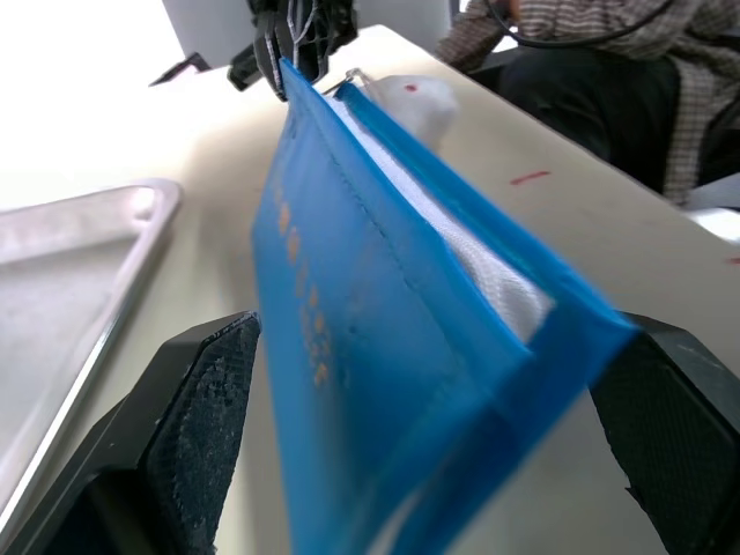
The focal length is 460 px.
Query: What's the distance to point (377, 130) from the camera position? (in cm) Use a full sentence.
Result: Point (377, 130) has a depth from the camera of 13.3cm.
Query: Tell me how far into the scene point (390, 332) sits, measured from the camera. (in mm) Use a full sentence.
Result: The z-distance from the camera to point (390, 332) is 88mm.
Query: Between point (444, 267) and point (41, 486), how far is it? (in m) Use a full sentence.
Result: The distance from point (41, 486) to point (444, 267) is 0.150m.
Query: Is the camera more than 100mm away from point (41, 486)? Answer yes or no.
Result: yes
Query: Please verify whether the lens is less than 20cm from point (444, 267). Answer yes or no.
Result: yes
